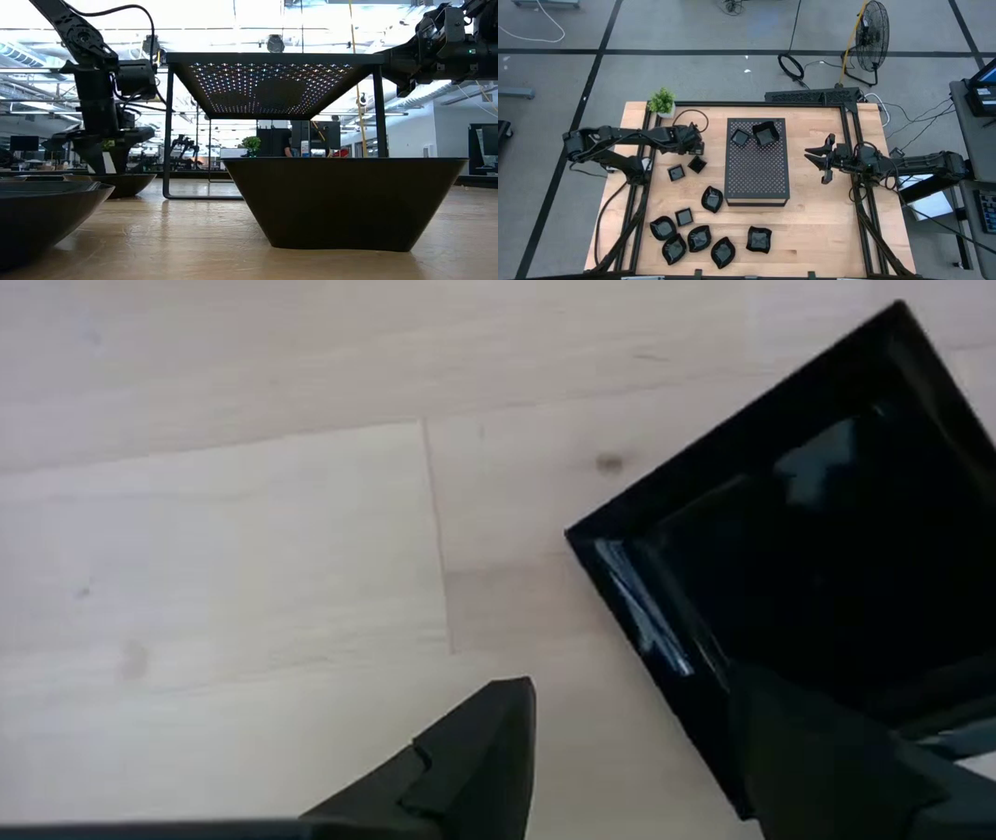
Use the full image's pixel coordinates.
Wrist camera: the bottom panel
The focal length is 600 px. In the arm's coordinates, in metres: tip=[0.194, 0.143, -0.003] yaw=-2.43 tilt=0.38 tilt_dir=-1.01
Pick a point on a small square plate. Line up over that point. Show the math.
Small square plate: pixel (864, 558)
Spot straight below the gripper: (620, 678)
Offset right in the picture ≈ 0.048 m
Offset up in the picture ≈ 0.023 m
Picture right, in the arm's axes = (cos(yaw), sin(yaw)) = (cos(-2.43), sin(-2.43)) = (-0.757, -0.653)
Picture up, in the arm's axes = (-sin(yaw), cos(yaw)) = (0.653, -0.757)
Move = offset right × picture right + offset up × picture up = 0.048 × (-0.757, -0.653) + 0.023 × (0.653, -0.757) = (-0.021, -0.049) m
New position = tip + move = (0.194, 0.143) + (-0.021, -0.049) = (0.173, 0.094) m
Distance to move = √((-0.021)² + (-0.049)²) = 0.053 m
Lined up to begin with (within 0.02 m)? 0.053 ≥ 0.02, so no
